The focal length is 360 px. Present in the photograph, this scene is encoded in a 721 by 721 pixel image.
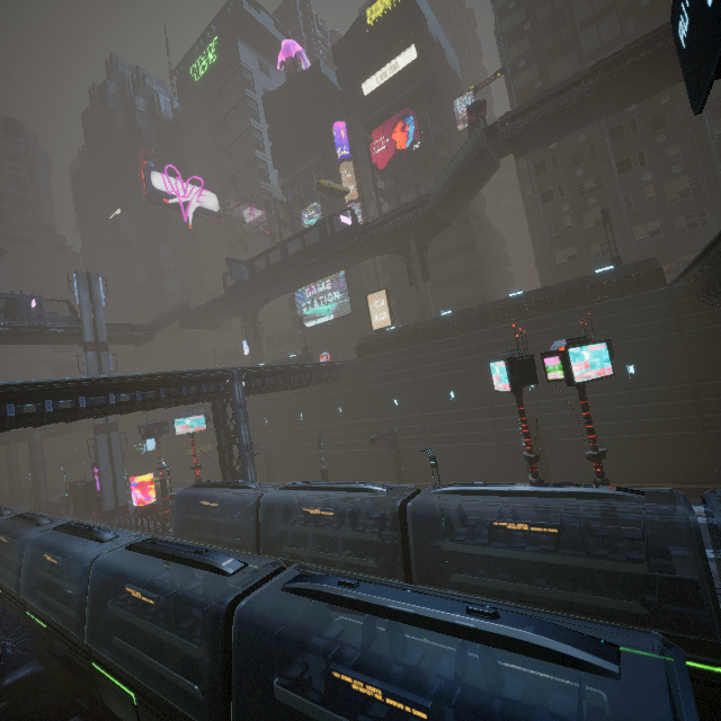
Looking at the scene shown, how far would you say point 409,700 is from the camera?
17.5ft

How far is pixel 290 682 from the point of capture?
762 centimetres

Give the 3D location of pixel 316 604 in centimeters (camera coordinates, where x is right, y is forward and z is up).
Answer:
(-108, 871, -589)

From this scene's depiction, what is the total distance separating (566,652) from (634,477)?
24.0 m

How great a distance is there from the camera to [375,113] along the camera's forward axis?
154 ft

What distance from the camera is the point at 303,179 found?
54.1m

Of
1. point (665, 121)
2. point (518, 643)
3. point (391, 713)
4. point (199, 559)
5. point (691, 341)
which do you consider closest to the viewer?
point (518, 643)

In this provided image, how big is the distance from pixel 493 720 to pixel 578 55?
47.5 metres

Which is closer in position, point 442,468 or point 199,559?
point 199,559

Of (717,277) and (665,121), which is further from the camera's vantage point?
(665,121)

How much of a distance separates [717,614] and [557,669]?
443 centimetres

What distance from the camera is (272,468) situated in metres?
43.1

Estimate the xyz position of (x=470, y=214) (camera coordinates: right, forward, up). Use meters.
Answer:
(12.42, 40.75, 16.49)

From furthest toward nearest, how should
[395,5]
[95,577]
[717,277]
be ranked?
[395,5] > [717,277] > [95,577]

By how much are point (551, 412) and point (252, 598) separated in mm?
23904

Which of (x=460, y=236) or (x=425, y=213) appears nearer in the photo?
(x=425, y=213)

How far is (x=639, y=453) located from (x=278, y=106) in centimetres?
6285

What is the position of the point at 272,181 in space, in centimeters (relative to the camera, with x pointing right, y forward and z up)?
(-1650, 6725, 3331)

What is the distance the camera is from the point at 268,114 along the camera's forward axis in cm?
5641

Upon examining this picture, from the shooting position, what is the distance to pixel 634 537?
409 inches

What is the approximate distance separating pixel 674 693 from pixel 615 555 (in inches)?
117

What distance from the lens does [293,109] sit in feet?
175

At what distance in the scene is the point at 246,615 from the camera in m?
8.23
